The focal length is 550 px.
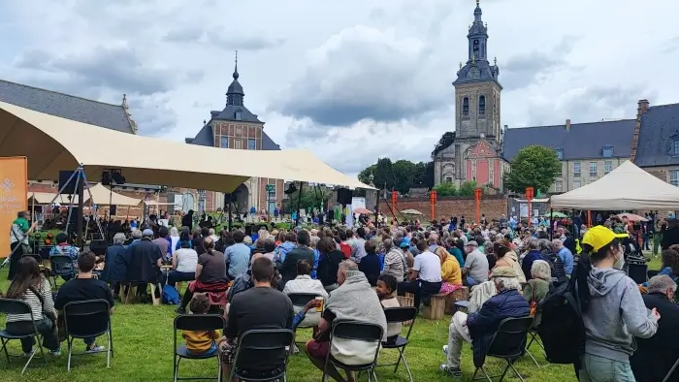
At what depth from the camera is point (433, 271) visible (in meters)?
7.84

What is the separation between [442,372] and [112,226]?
14879mm

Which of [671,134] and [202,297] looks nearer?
[202,297]

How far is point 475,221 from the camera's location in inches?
1562

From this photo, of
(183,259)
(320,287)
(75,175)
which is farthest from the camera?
(75,175)

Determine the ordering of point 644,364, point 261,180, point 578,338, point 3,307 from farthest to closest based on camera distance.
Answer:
point 261,180, point 3,307, point 644,364, point 578,338

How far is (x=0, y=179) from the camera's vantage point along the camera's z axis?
9038mm

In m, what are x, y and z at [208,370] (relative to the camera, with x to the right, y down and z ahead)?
(-1.23, 1.69, 5.13)

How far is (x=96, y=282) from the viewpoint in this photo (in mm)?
5078

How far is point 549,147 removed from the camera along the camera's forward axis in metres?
58.8

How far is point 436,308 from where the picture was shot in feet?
25.7

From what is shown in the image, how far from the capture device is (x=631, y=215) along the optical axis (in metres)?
21.4

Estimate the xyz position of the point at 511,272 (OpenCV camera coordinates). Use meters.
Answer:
(1.63, 0.78, 5.22)

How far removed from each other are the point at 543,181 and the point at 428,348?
51694 mm

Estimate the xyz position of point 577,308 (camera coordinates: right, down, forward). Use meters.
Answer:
(1.28, 0.63, 2.95)

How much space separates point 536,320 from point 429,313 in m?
2.41

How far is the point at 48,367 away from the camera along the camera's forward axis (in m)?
5.09

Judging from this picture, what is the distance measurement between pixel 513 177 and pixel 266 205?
90.7 ft

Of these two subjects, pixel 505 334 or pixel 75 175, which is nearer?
pixel 505 334

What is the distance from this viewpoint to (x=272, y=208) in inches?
2561

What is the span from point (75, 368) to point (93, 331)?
1.39ft

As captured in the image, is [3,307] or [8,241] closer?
[3,307]

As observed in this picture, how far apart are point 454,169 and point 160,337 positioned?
199 ft
